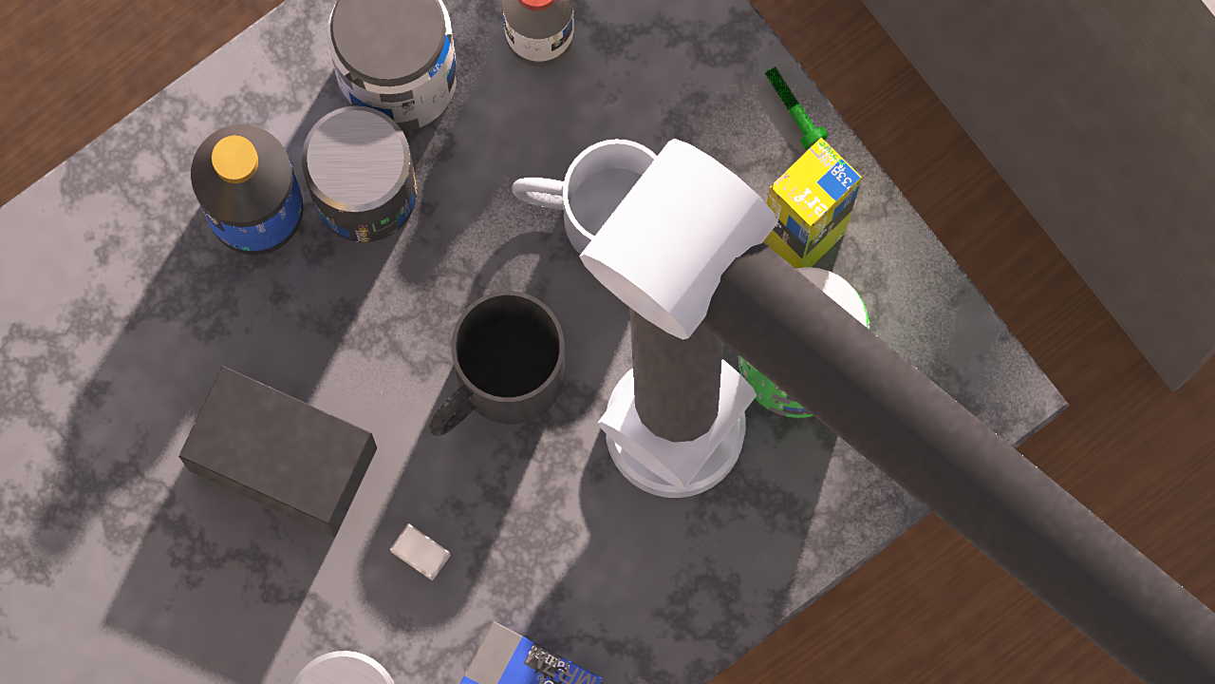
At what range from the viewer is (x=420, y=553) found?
8.756 feet

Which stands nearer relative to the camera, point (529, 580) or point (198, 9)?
point (529, 580)

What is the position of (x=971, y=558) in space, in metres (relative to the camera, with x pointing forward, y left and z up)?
(3.338, -0.315, -0.187)

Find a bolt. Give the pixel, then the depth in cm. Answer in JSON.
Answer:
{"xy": [795, 109], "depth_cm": 273.3}

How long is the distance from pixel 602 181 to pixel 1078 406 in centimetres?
77.1

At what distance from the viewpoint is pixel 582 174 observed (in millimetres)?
2708

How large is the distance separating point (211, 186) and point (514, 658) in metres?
0.383

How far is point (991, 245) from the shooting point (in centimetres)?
338.7

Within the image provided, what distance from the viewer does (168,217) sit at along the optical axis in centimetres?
273.3

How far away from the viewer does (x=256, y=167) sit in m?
2.588

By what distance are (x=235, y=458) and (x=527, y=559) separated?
0.715 ft

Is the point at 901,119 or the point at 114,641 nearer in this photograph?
the point at 114,641

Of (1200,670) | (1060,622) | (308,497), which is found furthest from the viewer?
(1060,622)

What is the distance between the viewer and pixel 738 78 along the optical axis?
2752mm

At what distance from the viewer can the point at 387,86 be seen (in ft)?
8.612

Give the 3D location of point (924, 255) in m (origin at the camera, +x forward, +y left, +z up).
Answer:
(2.729, -0.224, 0.061)

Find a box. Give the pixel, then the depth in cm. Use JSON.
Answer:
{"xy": [278, 451], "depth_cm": 263.2}

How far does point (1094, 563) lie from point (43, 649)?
856 millimetres

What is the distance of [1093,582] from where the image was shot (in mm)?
2143
